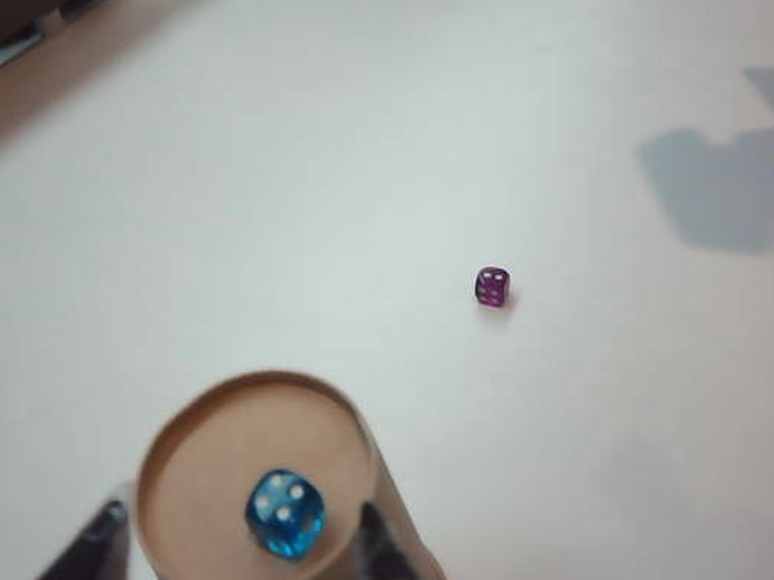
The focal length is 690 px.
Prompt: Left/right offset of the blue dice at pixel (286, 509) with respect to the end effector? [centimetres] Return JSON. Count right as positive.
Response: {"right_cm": 0.5}

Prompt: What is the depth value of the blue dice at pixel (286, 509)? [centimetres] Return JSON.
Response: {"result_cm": 13.3}

